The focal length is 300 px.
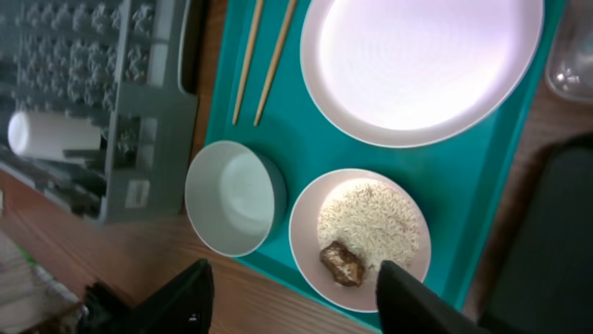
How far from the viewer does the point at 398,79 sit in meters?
0.27

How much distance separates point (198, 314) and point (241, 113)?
29.4cm

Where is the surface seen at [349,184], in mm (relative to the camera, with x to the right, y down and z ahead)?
(53, 17, 286)

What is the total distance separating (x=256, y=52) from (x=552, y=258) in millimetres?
331

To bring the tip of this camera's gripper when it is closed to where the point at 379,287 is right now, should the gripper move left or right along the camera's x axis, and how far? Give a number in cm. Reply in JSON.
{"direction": "right", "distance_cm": 2.7}

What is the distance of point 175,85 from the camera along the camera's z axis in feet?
1.18

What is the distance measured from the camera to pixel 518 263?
23.4 centimetres

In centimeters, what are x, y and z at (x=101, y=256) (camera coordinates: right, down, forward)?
(-33.2, 15.7, 51.5)

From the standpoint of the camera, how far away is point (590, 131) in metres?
0.21

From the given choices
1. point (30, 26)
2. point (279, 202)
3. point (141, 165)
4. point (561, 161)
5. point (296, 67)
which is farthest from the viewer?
point (30, 26)

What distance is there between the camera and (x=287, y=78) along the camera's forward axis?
0.32 metres

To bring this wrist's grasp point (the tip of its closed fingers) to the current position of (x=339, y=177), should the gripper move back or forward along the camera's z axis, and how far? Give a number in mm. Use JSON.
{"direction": "forward", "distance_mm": 179}

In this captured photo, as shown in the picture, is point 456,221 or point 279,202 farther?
point 279,202

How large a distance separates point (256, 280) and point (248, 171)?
132mm

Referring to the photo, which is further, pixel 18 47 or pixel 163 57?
pixel 18 47

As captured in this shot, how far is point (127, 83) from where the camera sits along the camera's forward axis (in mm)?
312

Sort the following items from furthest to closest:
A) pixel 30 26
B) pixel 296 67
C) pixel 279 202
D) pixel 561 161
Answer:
pixel 30 26
pixel 296 67
pixel 279 202
pixel 561 161

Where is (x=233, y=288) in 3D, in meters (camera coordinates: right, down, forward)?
(-0.077, 0.154, 0.378)

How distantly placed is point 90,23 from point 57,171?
0.773ft

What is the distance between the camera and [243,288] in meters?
0.37

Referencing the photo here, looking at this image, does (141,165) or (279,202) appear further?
(141,165)

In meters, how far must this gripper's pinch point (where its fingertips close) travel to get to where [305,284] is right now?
0.24

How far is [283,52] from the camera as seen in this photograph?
1.068 ft

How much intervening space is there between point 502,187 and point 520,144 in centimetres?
3.7

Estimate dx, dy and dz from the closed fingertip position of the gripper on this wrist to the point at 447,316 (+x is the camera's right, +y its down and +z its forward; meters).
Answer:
(0.031, -0.004, -0.035)

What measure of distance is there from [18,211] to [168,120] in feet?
1.88

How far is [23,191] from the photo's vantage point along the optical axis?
2.114 ft
